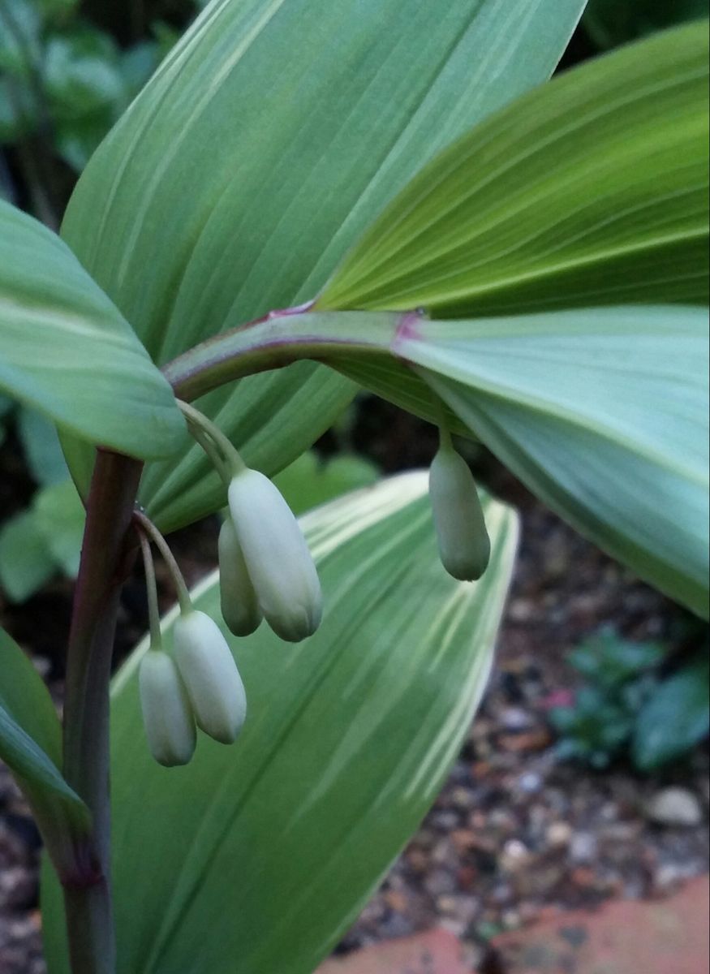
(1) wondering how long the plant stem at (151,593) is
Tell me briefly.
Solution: Roughly 15 mm.
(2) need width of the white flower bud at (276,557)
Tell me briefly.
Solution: 8 mm wide.
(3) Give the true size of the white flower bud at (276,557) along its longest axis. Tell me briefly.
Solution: Looks like 21 mm.
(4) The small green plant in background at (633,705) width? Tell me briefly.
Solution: It measures about 61 mm.
